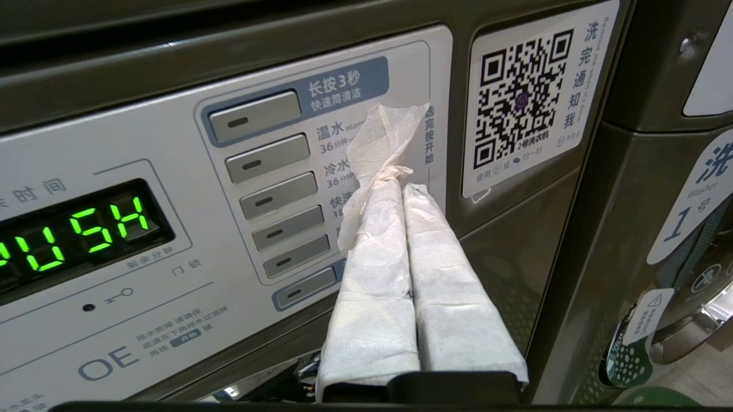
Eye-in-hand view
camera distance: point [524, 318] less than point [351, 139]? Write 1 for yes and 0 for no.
0
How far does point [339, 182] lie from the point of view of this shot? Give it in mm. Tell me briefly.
From where the picture was taken, point [339, 182] is about 143mm away.
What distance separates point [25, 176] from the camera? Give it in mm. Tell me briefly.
Point [25, 176] lies at roughly 91mm from the camera.
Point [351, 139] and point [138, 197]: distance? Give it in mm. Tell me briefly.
The real-world distance between point [351, 139] and point [138, 197] is approximately 70mm.
